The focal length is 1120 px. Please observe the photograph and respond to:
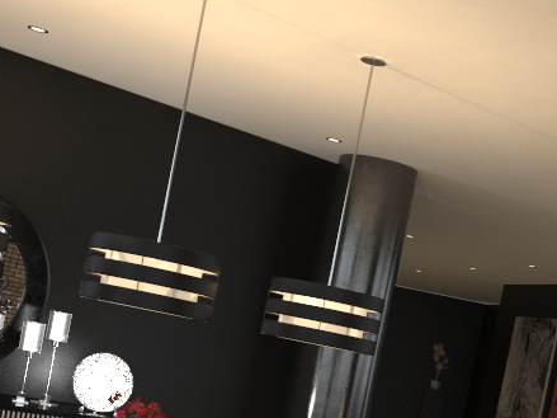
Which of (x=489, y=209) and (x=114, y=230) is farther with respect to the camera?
(x=489, y=209)

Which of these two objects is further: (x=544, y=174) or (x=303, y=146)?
(x=303, y=146)

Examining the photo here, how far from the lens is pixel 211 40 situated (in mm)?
5593

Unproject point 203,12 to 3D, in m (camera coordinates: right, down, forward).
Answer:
(-0.29, -0.78, 4.76)

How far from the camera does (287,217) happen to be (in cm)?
798

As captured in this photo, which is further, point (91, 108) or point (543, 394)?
point (543, 394)

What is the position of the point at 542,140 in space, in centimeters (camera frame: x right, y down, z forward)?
(142, -37, 609)

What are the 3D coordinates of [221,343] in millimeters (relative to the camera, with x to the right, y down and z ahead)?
(-394, 914, 7686)

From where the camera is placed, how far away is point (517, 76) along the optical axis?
5.01m

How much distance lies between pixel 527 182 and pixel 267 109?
5.85ft

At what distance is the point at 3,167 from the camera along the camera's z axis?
682 centimetres

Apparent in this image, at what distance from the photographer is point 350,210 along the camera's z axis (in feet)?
25.0

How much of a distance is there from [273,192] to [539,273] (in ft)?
18.2

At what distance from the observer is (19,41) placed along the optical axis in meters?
6.57

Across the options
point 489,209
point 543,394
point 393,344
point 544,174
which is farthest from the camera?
point 393,344

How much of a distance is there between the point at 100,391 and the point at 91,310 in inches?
28.5

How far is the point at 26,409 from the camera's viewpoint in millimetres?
6258

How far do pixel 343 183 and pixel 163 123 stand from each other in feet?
4.13

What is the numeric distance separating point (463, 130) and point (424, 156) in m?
1.01

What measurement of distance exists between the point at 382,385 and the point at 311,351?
11.5m

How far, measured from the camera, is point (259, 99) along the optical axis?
263 inches

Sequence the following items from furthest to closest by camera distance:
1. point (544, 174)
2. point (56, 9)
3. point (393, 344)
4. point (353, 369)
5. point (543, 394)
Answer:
point (393, 344) > point (543, 394) > point (353, 369) > point (544, 174) > point (56, 9)

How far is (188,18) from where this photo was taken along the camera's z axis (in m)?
5.31
